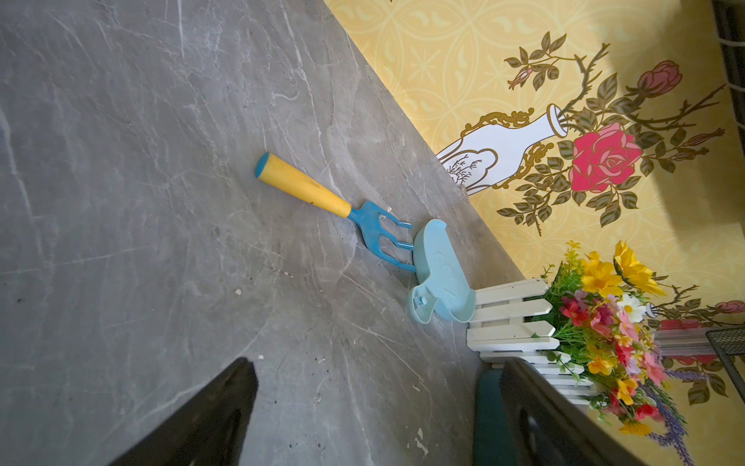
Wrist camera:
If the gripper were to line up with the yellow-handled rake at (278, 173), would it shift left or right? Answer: left
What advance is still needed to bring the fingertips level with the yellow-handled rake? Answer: approx. 17.0 cm
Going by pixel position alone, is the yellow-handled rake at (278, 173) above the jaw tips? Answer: yes
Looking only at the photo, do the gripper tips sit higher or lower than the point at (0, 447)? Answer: higher
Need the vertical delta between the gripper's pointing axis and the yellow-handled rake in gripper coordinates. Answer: up: 2.1 cm
